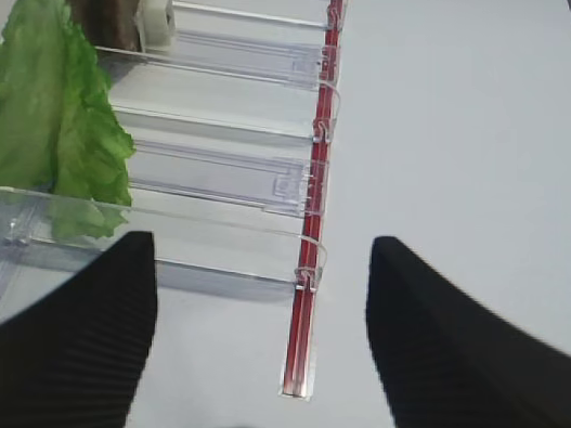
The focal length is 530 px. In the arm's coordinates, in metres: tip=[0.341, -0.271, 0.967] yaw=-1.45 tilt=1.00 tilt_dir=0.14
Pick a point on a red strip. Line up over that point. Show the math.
Red strip: at (318, 179)
Where the gripper would land: (273, 402)
Gap right in the image ≈ 0.028 m
Gap up in the image ≈ 0.131 m
Image right, in the arm's axes = (cos(yaw), sin(yaw)) = (cos(-1.45), sin(-1.45)) = (0.121, -0.993)
Image up, in the arm's axes = (-sin(yaw), cos(yaw)) = (0.993, 0.121)
Move = gap right * image right + gap up * image up = 0.028 * (0.121, -0.993) + 0.131 * (0.993, 0.121) = (0.133, -0.012) m
Target = tip + move = (0.341, -0.271) + (0.133, -0.012) = (0.474, -0.283) m
Distance to move = sqrt(0.133^2 + (-0.012)^2) = 0.134 m
Already lined up (within 0.02 m)? 0.134 >= 0.02, so no
